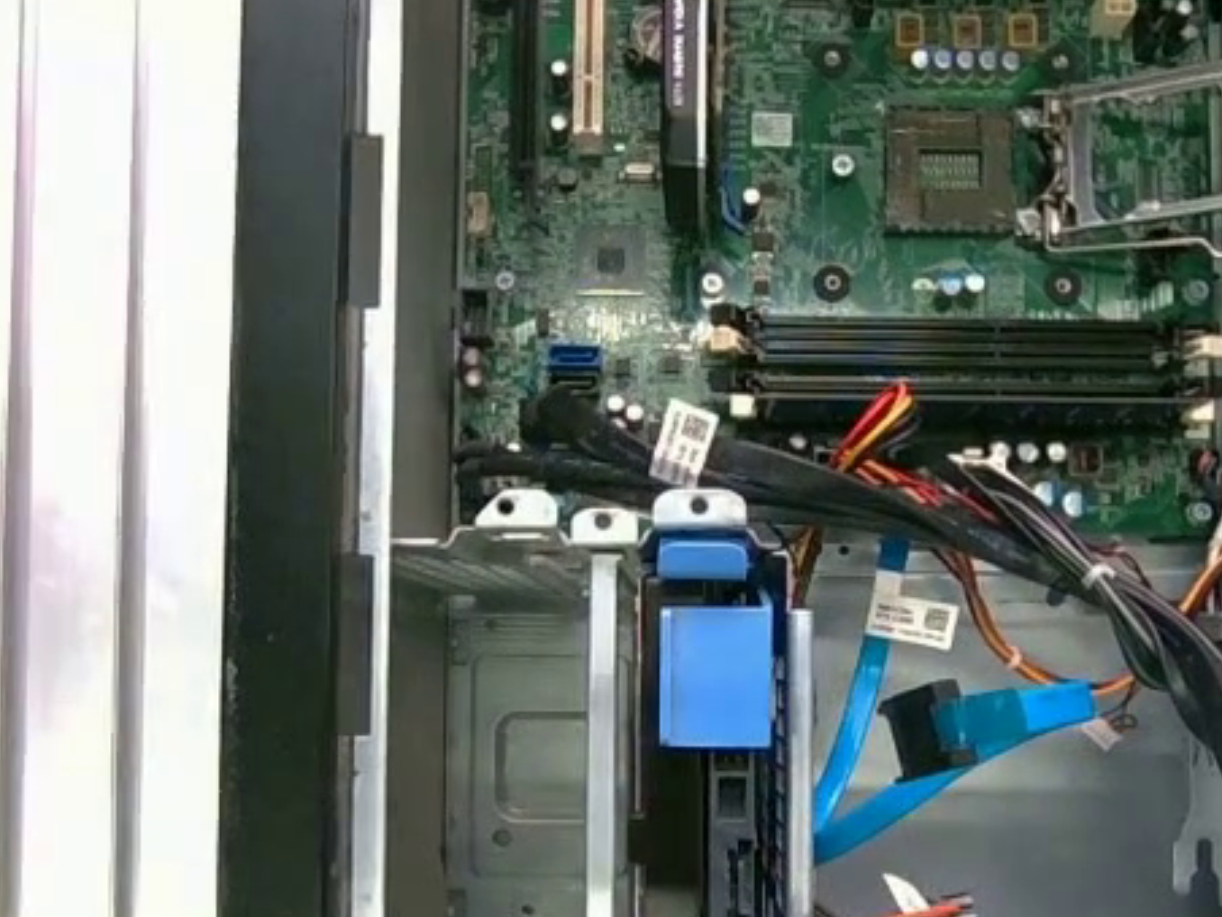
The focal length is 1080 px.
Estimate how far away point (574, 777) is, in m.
0.352
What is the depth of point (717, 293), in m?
0.346
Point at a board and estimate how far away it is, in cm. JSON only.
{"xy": [574, 258], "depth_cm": 34.6}
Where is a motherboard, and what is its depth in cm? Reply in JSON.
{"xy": [771, 185], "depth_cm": 34.7}
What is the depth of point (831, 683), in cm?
35.4
